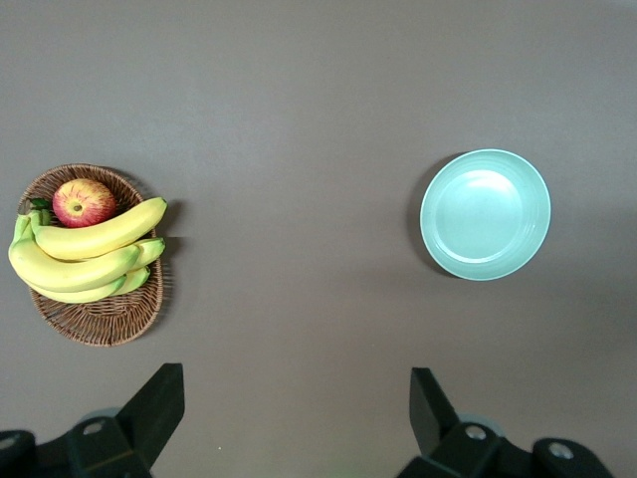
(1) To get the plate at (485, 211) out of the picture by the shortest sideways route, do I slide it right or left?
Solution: right
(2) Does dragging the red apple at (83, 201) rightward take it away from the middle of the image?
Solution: no
